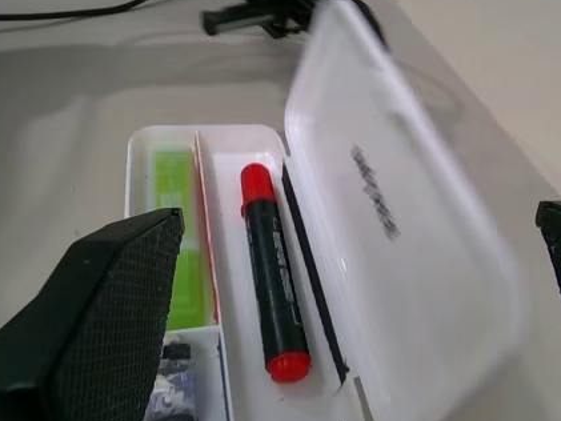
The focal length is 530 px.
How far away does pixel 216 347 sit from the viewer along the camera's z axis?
0.741 ft

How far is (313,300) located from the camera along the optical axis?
24.8 cm

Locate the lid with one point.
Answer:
[405, 260]

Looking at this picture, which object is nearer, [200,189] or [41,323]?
[41,323]

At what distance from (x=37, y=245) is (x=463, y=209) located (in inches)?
7.71

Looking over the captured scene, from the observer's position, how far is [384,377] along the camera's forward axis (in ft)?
0.67

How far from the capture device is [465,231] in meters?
0.15

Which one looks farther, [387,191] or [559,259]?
[387,191]

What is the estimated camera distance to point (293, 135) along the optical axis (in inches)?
11.36

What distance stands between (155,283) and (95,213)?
0.646 feet

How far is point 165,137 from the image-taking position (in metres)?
0.30

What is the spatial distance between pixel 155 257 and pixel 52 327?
28 millimetres

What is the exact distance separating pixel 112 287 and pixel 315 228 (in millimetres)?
197

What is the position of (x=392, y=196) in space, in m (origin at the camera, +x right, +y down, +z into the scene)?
(0.043, -0.005, 0.202)

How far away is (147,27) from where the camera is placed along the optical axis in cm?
40.5

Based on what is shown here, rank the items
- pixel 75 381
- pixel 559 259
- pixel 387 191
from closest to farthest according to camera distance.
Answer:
pixel 75 381
pixel 559 259
pixel 387 191

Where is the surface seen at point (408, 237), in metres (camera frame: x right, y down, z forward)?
(0.047, 0.010, 0.191)

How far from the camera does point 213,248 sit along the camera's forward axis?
264 mm
